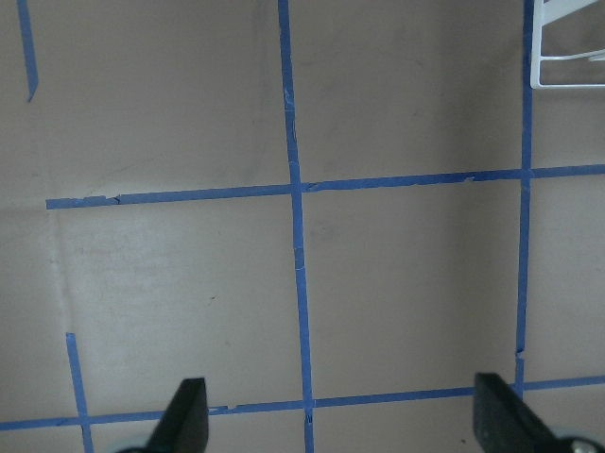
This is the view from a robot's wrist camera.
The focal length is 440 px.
- Is the camera more than 80 centimetres away from pixel x=407, y=99?
= no
- What's the distance from my viewpoint to pixel x=205, y=159 in cm? Leave out the unit.
= 43.8
- How far away does pixel x=559, y=328 sit from the point where this was shot in cm? Leave out the unit.
= 48.7
- For this image, determine the depth of pixel x=382, y=176. In cm, please. Leave out the unit.
= 44.9
- Along the viewing direction, how far away is pixel x=147, y=201 in cm? Leave out the unit.
= 44.4
- In this picture, how far from the camera is pixel x=442, y=346 in cm? Leave out the unit.
= 48.5
- What distance is pixel x=183, y=147 from the camera at in cm? Leave out the unit.
= 43.6
